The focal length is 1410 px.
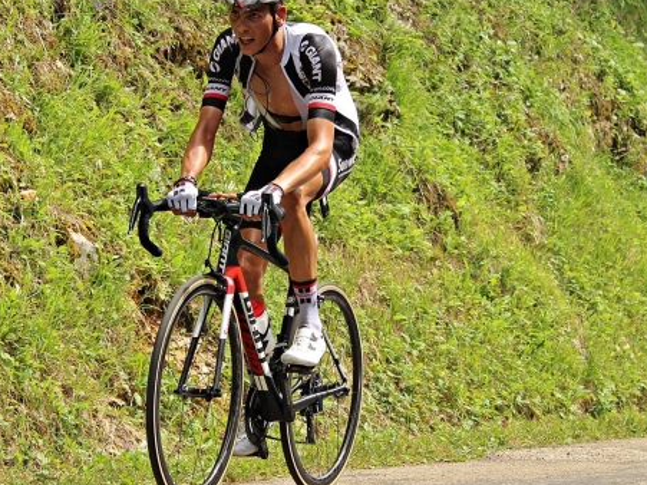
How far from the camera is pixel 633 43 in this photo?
63.8ft

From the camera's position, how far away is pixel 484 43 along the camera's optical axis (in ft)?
53.3

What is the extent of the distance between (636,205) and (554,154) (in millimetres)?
1383

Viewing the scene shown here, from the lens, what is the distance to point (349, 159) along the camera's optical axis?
24.3 feet

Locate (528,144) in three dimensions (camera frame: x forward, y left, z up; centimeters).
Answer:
(1560, -228, 109)

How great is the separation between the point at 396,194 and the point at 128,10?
10.1ft

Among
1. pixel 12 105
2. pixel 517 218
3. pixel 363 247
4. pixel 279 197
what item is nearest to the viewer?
pixel 279 197

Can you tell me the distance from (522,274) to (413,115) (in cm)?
193

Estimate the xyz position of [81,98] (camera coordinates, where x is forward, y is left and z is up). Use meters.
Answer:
(10.33, 1.79, 1.06)

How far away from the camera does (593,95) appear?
1750 cm

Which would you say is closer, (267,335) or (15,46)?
(267,335)

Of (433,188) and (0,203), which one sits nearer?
(0,203)

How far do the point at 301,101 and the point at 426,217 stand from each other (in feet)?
20.9

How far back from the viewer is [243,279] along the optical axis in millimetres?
6647

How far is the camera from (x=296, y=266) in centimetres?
704

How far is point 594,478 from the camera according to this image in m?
7.88

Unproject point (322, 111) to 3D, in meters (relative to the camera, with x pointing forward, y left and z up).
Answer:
(6.72, 0.01, 0.63)

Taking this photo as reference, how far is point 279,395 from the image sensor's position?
6821 millimetres

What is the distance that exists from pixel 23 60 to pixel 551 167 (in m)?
7.28

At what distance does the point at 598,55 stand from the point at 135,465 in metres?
12.0

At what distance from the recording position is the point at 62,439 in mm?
8031

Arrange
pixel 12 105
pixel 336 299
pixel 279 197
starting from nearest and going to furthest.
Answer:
pixel 279 197, pixel 336 299, pixel 12 105
